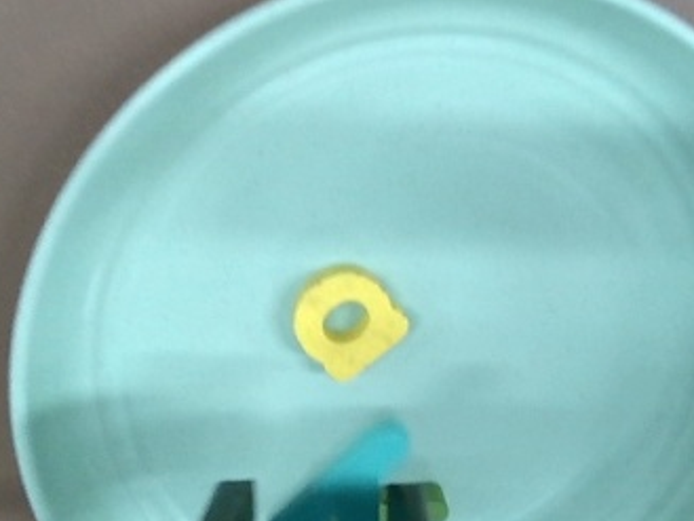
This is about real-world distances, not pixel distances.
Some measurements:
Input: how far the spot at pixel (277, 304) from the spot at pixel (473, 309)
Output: 0.050 m
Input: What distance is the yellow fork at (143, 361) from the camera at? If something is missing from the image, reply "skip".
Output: skip
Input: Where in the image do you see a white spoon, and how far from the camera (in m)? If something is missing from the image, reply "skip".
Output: skip
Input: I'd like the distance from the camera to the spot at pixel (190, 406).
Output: 0.205 m
